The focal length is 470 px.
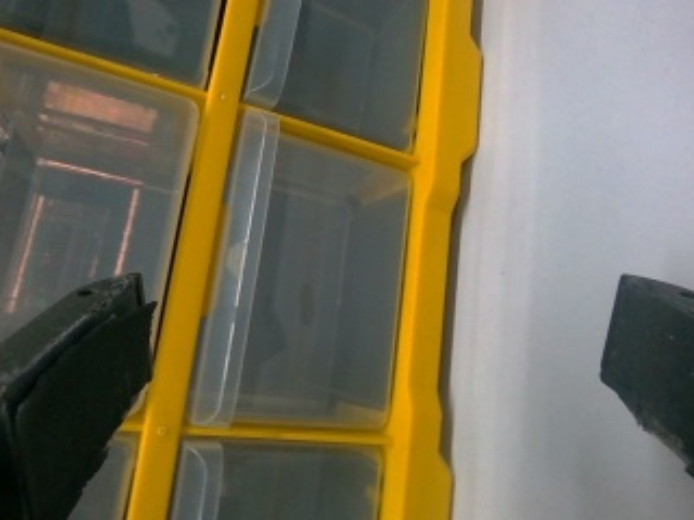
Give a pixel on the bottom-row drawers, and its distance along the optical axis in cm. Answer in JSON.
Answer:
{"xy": [309, 293], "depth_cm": 18.8}

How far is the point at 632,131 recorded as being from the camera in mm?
153

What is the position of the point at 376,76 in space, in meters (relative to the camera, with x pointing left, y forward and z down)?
(-0.013, 0.217, -0.085)

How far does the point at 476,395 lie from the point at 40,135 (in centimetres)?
18.8

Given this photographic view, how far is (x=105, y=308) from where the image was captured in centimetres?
7.6

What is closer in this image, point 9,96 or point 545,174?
point 9,96

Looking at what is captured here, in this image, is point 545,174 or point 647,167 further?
point 545,174

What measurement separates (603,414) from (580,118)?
0.10m

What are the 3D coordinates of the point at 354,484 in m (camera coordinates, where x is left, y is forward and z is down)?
(-0.003, 0.187, 0.089)

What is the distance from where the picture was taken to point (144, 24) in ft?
0.57

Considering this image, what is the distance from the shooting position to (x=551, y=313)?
0.17 m

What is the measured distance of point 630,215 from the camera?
0.15 meters

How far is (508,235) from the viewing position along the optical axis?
19.5 centimetres

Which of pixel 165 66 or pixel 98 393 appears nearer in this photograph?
pixel 98 393

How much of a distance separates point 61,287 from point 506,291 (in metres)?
0.16

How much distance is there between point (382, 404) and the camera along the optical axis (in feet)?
0.64

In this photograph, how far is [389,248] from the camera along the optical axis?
0.680 feet
